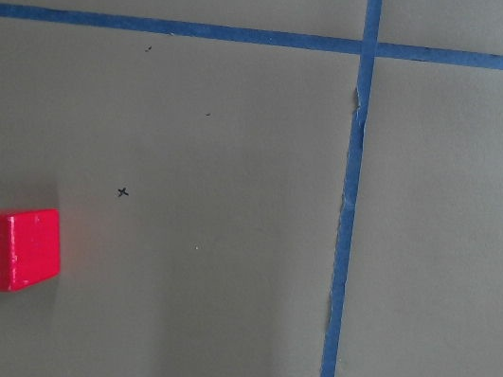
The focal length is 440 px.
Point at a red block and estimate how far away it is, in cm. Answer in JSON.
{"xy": [29, 250], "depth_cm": 29.4}
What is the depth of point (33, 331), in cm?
33.2
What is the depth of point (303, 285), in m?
0.32
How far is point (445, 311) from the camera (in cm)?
31.9
